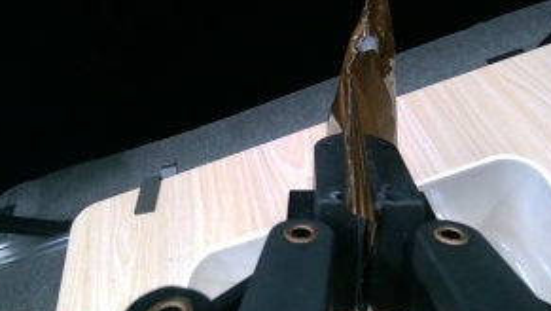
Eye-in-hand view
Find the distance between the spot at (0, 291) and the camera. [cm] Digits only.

130.4

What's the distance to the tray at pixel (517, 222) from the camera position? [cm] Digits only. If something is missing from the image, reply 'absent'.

28.0

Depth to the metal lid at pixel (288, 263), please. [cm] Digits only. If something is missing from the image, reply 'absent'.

absent

